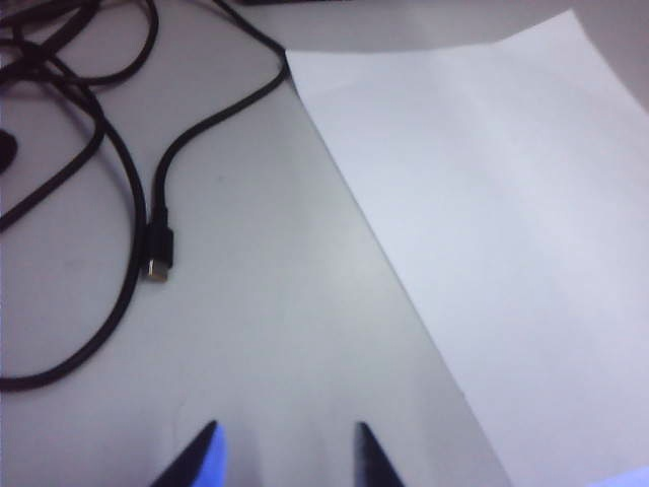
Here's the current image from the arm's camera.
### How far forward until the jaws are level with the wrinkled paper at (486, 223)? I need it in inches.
5.1 in.

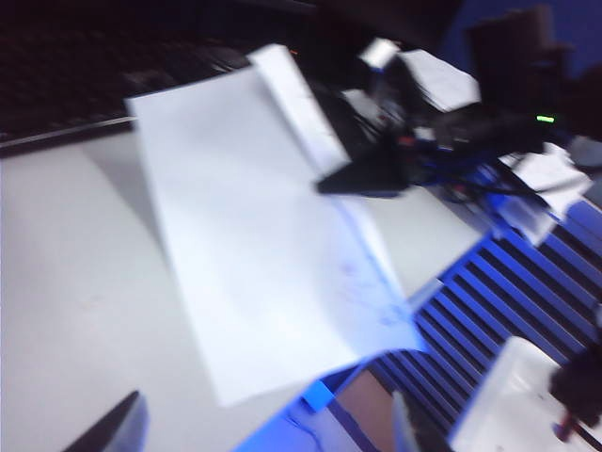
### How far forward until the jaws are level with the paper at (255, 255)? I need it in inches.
9.9 in.

